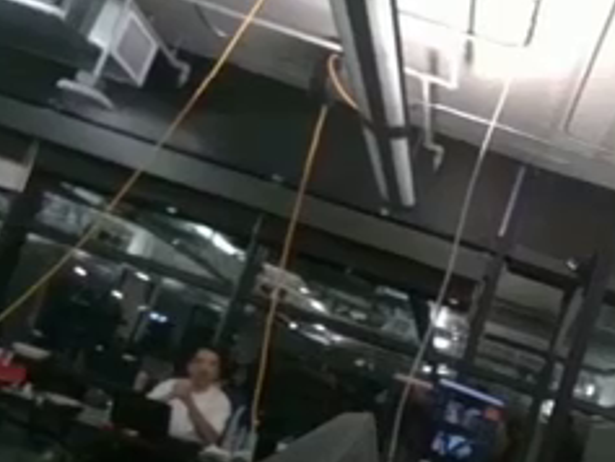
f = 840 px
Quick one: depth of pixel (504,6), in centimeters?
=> 363.5 centimeters.
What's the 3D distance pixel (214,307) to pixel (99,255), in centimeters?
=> 73.7 centimeters.
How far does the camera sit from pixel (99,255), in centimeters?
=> 534.7 centimeters.
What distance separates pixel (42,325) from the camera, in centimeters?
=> 529.6 centimeters.
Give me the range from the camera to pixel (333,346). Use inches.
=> 196.7 inches.
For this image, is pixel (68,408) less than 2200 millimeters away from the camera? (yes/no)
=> No.
